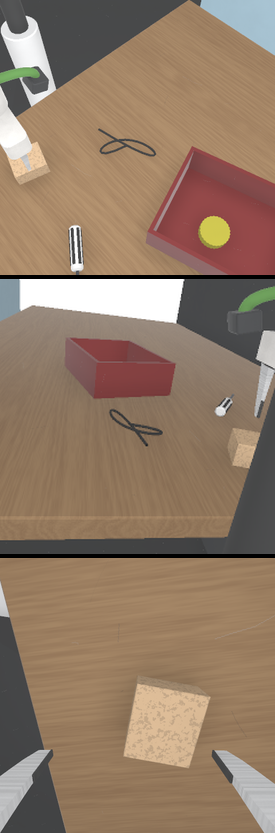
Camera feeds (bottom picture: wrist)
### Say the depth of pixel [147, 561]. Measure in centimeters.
15.7 centimeters

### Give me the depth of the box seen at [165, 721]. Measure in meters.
0.155 meters

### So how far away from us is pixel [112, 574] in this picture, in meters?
0.159 meters

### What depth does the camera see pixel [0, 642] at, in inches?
41.8 inches

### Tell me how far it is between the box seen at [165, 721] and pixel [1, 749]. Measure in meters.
1.430 meters

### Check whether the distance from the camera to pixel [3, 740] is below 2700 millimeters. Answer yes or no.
Yes

